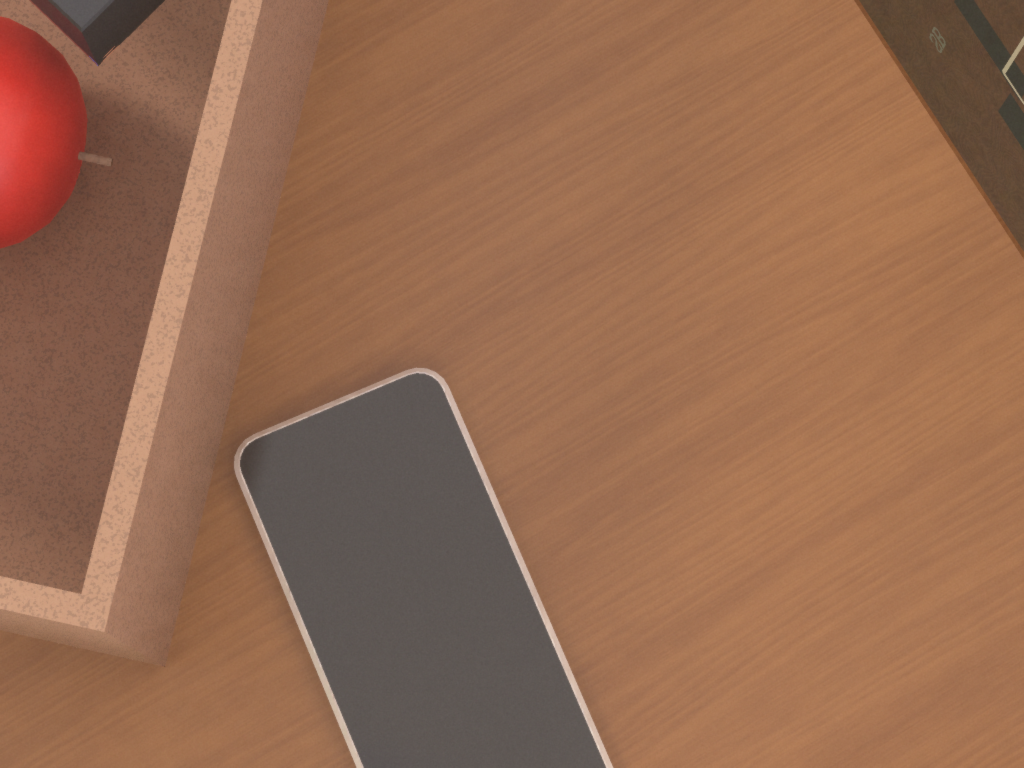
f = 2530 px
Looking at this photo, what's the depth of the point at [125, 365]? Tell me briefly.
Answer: Maybe 78.6 cm.
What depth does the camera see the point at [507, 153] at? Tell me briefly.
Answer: About 80.2 cm.
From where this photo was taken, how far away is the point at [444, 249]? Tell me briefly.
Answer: Roughly 79.6 cm from the viewpoint.
